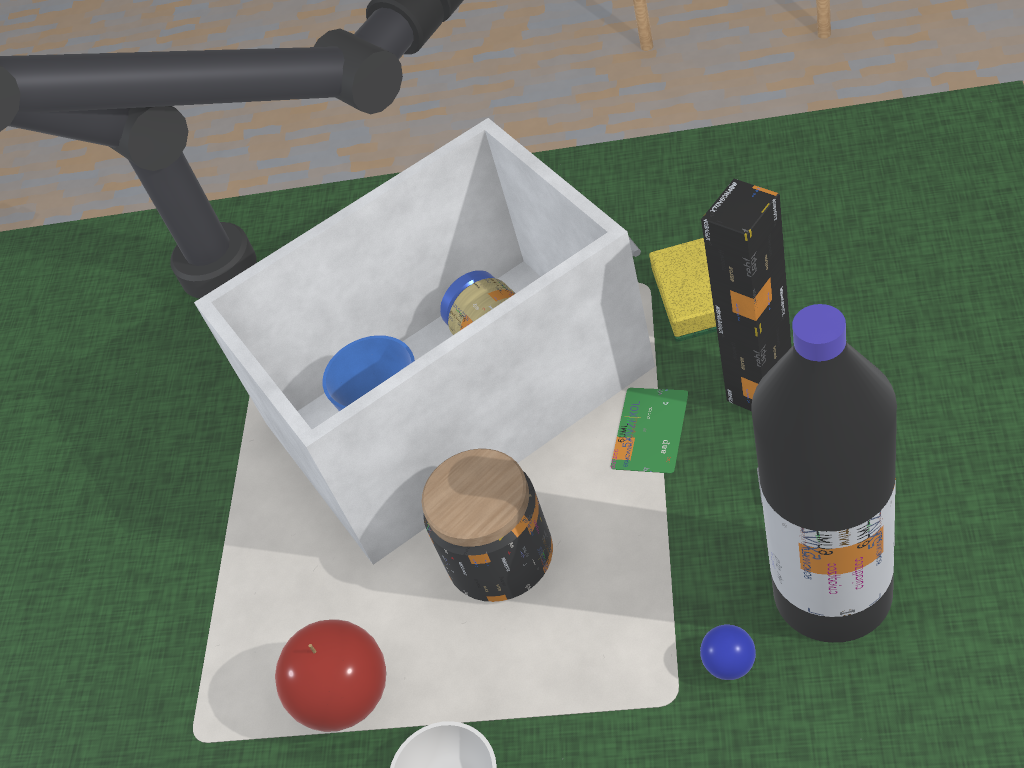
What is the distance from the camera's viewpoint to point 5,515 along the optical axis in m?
1.23

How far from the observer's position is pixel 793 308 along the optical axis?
3.871 ft

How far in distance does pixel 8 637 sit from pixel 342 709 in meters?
0.35

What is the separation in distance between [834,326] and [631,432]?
1.264ft

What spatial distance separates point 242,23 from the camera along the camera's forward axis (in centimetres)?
332.2

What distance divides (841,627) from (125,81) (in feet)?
2.41

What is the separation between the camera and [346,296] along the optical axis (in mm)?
1175

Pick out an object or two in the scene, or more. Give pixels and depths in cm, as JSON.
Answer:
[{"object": "box", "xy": [747, 285], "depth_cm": 99.0}, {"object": "bottle", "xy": [827, 480], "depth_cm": 81.4}]

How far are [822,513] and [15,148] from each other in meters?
2.81

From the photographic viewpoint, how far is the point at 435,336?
1245 mm

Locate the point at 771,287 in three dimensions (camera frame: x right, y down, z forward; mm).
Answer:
(198, -74, 1017)

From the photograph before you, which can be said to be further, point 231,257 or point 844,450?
point 231,257

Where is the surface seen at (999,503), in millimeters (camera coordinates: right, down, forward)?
(373, 92, 1019)

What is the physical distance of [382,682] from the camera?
3.263ft

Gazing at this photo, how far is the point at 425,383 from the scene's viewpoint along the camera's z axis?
1010 mm

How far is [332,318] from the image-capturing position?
118.1 centimetres

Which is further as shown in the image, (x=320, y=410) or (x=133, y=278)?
(x=133, y=278)

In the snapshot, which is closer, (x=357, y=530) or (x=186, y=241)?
(x=357, y=530)
